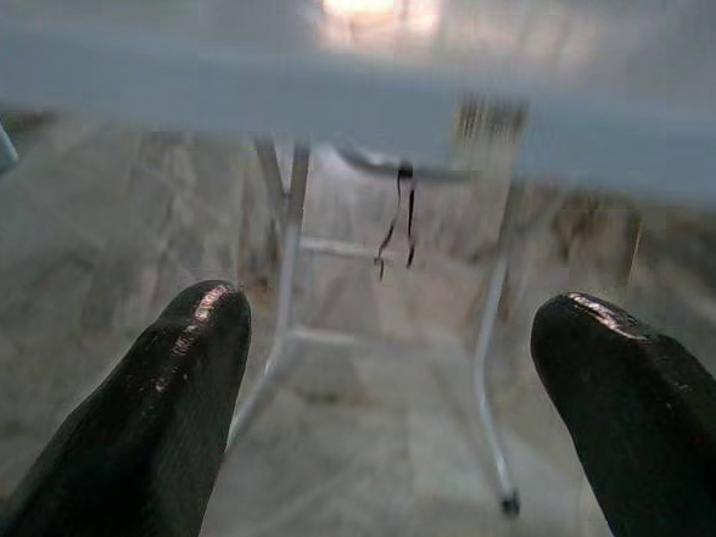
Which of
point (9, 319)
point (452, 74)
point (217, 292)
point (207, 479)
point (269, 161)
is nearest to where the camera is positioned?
point (207, 479)

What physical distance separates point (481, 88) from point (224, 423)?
149 millimetres

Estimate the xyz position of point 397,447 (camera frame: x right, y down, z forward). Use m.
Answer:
(0.071, 0.321, 0.890)

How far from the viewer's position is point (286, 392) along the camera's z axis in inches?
37.02

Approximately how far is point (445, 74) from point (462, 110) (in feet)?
0.048

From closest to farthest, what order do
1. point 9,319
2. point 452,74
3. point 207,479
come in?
1. point 207,479
2. point 452,74
3. point 9,319

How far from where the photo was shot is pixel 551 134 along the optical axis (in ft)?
0.620

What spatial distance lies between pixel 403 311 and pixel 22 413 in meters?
0.740

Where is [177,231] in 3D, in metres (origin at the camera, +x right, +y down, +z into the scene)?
(-0.435, -0.088, 1.197)

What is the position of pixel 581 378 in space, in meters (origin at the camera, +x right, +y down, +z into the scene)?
(0.040, 0.020, 0.089)

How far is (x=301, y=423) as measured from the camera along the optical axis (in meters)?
0.906

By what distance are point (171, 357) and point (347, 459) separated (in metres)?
0.866

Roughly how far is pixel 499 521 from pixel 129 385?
0.911 metres

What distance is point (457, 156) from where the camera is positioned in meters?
0.199

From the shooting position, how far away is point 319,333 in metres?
1.011

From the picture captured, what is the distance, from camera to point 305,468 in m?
0.860

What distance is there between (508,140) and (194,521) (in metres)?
0.169

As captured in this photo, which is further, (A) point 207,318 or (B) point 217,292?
(B) point 217,292

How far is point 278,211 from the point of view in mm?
841

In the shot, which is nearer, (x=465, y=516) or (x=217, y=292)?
(x=217, y=292)

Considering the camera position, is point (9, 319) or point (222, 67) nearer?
point (222, 67)

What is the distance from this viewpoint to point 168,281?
3.585ft

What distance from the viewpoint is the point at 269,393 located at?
0.937 metres
